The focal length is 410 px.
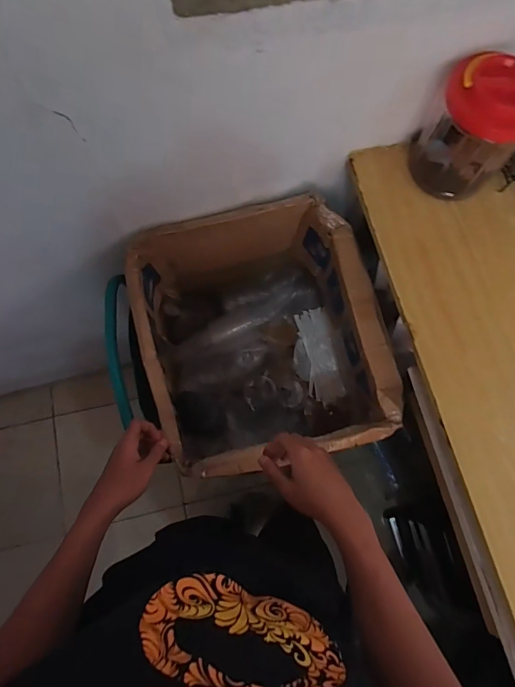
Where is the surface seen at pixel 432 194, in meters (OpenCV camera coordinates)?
(0.308, -0.262, 0.729)

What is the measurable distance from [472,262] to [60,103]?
2.145 ft

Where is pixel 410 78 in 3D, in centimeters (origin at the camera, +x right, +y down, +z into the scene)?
(23.3, -40.2, 63.0)

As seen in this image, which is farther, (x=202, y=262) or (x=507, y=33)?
(x=202, y=262)

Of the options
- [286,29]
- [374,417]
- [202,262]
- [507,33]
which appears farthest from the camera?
[202,262]

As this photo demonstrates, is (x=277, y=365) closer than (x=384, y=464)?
Yes

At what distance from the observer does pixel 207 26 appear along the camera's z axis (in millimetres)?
458

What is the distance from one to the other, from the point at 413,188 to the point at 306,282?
0.380m

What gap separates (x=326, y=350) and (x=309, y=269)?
23.5cm

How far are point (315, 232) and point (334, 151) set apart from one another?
15.3 cm

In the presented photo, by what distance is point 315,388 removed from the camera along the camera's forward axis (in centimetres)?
106.2

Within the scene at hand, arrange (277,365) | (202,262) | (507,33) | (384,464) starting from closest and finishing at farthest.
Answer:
(507,33), (202,262), (277,365), (384,464)

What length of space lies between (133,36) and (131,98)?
0.080m

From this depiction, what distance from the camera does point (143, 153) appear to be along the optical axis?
0.606 metres

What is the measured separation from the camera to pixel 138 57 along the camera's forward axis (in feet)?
1.558

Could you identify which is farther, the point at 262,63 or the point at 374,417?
the point at 374,417

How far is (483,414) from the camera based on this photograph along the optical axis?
632mm

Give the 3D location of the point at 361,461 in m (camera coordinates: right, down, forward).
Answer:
(0.355, 0.402, 1.411)

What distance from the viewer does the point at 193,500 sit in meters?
1.460

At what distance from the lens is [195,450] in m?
0.908

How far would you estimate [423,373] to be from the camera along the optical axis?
64.8cm

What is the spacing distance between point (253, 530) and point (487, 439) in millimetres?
379

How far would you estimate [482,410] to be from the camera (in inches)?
24.91
